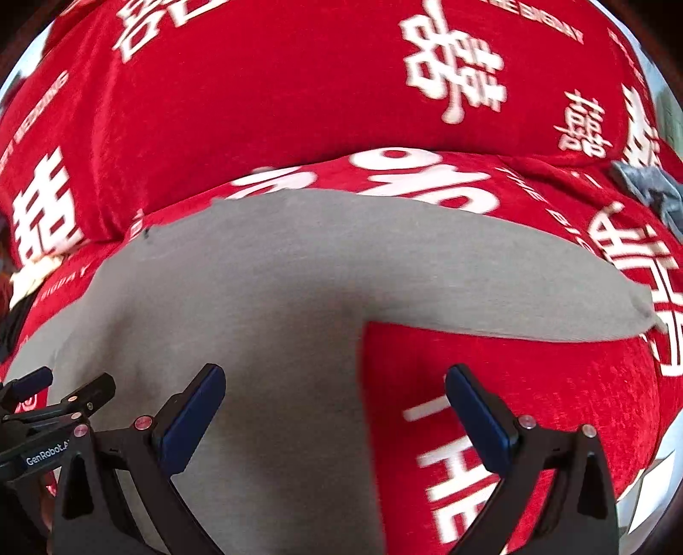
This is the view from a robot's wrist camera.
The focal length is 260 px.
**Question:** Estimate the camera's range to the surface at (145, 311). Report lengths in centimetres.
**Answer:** 21.0

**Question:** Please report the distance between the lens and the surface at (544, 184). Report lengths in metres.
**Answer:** 0.312

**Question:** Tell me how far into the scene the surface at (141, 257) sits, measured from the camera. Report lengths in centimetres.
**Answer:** 27.8

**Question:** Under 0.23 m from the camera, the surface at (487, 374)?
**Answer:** yes

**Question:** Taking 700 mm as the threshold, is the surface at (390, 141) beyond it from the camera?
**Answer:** no

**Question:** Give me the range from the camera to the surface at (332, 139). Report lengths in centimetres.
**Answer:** 32.7

